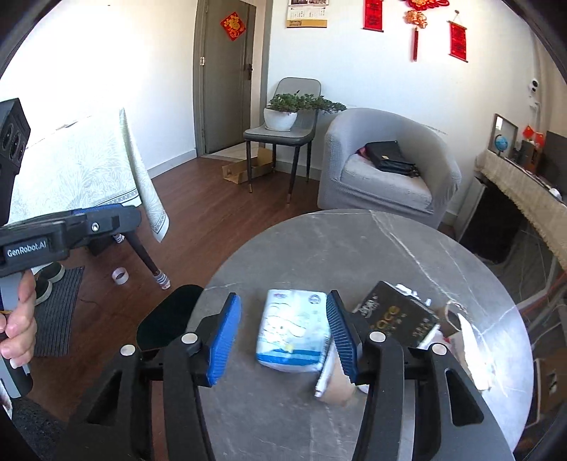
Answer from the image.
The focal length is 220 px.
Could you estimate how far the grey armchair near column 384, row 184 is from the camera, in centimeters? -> 92.9 cm
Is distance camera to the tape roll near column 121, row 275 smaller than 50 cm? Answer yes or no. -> no
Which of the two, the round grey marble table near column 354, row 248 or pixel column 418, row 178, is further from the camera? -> pixel column 418, row 178
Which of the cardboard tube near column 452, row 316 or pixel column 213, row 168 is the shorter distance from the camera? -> the cardboard tube near column 452, row 316
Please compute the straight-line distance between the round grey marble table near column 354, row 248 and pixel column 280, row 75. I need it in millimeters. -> 1670 mm
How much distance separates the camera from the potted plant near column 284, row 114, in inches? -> 47.0 in
